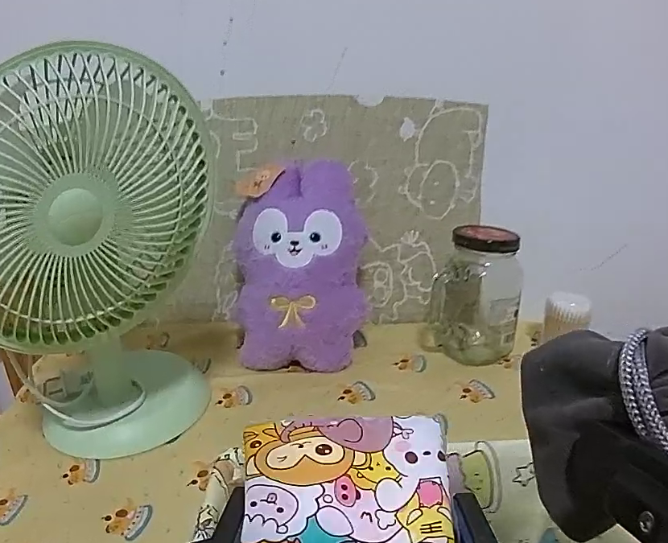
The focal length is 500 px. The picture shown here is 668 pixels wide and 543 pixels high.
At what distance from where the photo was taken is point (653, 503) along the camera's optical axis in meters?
0.069

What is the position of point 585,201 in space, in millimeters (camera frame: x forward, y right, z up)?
(589, 325, 105)

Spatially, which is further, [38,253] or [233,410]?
[233,410]

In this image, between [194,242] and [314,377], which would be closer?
[194,242]

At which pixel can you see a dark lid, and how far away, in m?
(487, 240), 0.477 m

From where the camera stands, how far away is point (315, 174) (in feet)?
1.732

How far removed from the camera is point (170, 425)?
40.0cm

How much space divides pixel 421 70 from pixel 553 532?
1.590 ft

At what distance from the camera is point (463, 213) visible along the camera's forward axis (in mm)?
585

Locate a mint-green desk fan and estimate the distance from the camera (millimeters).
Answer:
[63,214], 267 millimeters

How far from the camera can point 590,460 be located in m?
0.103

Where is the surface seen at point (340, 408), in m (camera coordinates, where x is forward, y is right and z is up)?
(0.437, 0.006, -0.124)

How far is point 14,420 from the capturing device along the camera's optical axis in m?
0.411

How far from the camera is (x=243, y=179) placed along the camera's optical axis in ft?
1.774

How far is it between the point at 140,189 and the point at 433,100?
36.3cm

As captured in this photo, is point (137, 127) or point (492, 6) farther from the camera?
point (492, 6)

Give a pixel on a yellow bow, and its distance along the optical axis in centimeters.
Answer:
(292, 310), 48.4 centimeters

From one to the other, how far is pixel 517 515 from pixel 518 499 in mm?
11

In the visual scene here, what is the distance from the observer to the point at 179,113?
0.320 meters

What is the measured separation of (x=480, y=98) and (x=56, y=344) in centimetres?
50.2
